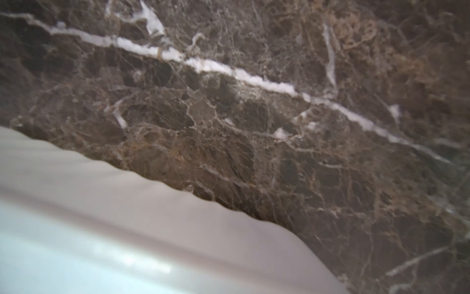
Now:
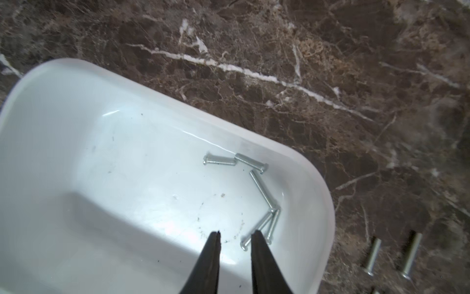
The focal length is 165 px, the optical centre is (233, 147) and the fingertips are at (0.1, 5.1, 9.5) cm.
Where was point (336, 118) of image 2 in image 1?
[392, 159]
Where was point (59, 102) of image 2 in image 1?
out of view
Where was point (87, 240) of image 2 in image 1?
out of view
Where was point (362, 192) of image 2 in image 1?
[426, 279]
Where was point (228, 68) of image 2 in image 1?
[205, 66]
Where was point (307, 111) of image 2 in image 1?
[346, 148]
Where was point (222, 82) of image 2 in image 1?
[194, 94]
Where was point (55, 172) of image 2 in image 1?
out of view
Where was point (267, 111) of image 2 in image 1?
[278, 148]
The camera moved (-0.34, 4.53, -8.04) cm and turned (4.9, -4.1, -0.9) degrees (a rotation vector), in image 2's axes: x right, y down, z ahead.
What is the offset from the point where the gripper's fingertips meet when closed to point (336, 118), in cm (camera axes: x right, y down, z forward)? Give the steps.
In image 1: (392, 159)
Lens distortion: small
With the camera's turn undone = (392, 159) rotated by (-4.9, 4.1, 0.9) degrees = (418, 178)
Parallax in x = 418 - 336 = 82 px
Pixels from centre = 418 - 233 = 185 px
Depth = (focal length * move right - pixels from centre * move ahead) / parallax = (165 * (-0.34) - 185 * (-8.04)) / 82 = (-56.1 - (-1487.4)) / 82 = 1431.3 / 82 = 17.5 cm
Right of the camera ~ 11.0 cm
Down from the camera ~ -2.9 cm
From the fingertips = (right, down, depth) - fingertips = (11.0, -2.9, 17.5) - (0.1, 5.1, 9.5) = (10.9, -8.0, 8.0) cm
Would closing now pinch that exact spot? no
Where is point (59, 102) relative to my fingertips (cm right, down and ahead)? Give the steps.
In image 1: out of view, so can't triangulate
Estimated depth ~ 13.2 cm
Right of the camera ~ -14.0 cm
Down from the camera ~ -3.4 cm
From the fingertips = (right, down, depth) - fingertips = (-14.0, -3.4, 13.2) - (0.1, 5.1, 9.5) = (-14.1, -8.5, 3.7) cm
Would closing now pinch that exact spot? no
